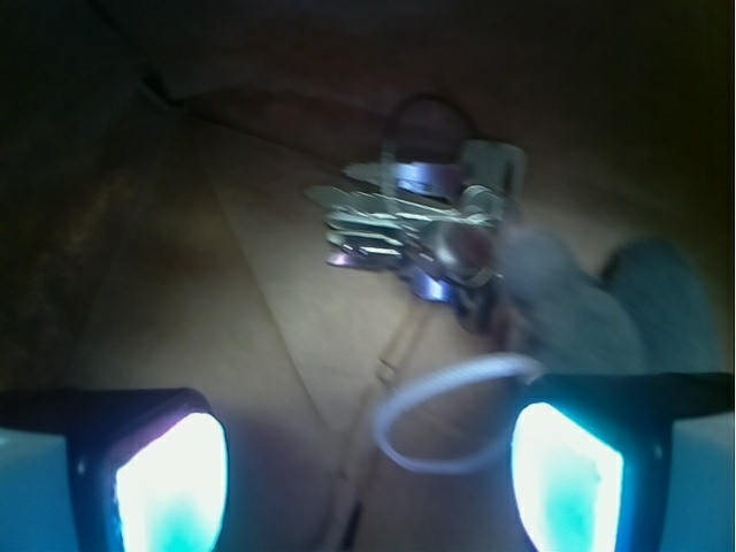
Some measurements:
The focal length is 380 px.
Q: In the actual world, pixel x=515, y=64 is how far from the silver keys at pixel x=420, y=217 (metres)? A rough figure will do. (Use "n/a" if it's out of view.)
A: Around 0.05 meters, point to point.
